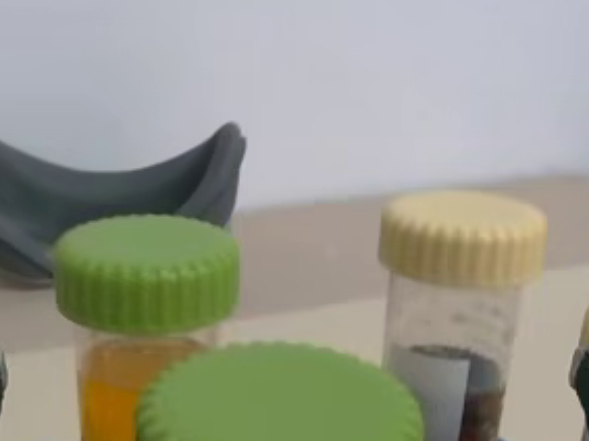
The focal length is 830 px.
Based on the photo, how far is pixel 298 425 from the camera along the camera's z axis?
10.3 cm

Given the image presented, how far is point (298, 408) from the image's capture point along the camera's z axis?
0.107 meters

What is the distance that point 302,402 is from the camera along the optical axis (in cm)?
10.9

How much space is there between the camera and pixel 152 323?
0.501 ft

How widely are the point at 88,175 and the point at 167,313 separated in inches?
15.86

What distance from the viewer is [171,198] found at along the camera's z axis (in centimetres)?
53.1

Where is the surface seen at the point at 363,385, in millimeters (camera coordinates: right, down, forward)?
(9, 23, 114)

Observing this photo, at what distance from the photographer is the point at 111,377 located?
155 mm

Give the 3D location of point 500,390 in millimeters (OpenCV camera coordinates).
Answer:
(47, 39, 191)

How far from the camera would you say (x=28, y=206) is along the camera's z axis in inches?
20.21

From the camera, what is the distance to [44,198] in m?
0.516

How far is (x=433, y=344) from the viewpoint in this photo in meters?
0.187

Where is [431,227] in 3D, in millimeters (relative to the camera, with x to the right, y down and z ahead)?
(29, 2, 183)
